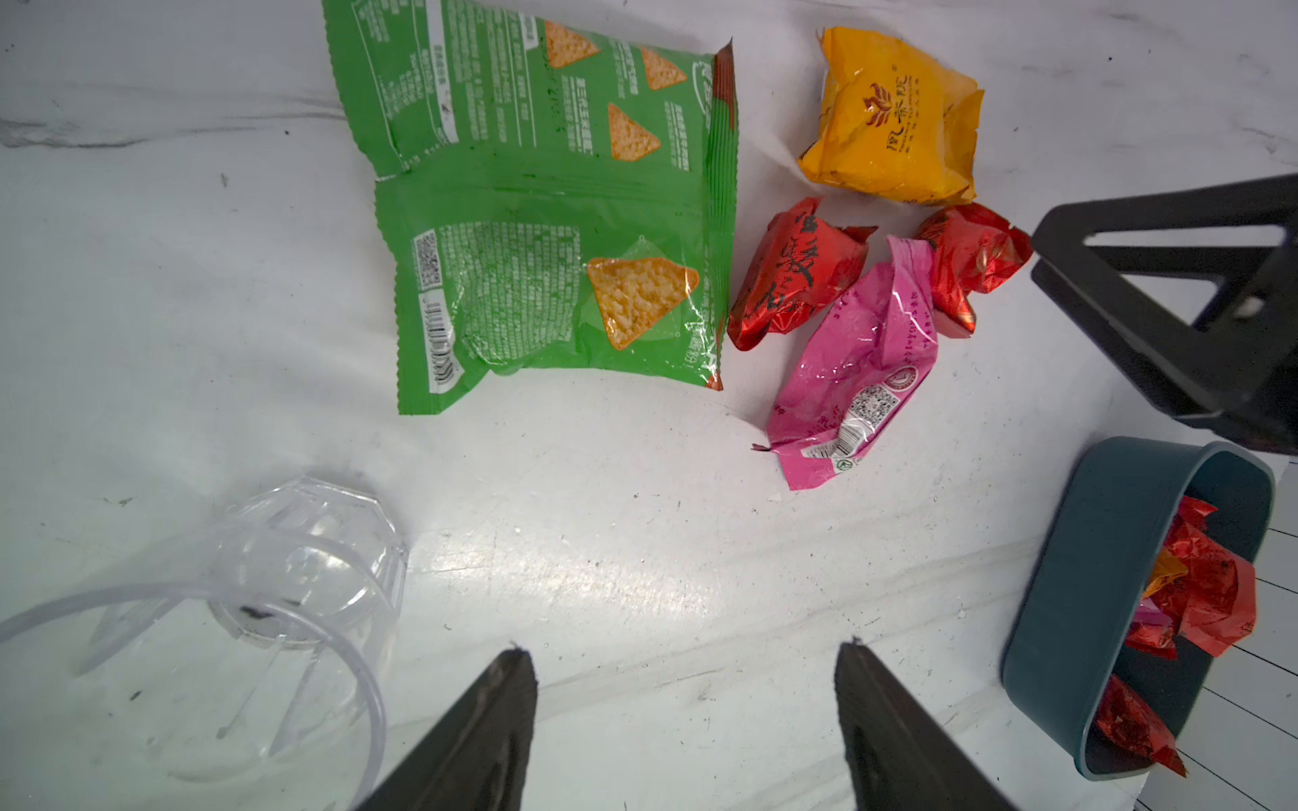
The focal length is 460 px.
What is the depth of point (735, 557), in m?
0.26
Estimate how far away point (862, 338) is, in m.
0.22
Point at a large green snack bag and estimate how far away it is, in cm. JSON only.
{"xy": [547, 142], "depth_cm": 14.3}
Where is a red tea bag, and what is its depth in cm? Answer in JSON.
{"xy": [808, 260], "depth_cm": 18.6}
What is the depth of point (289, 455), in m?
0.17
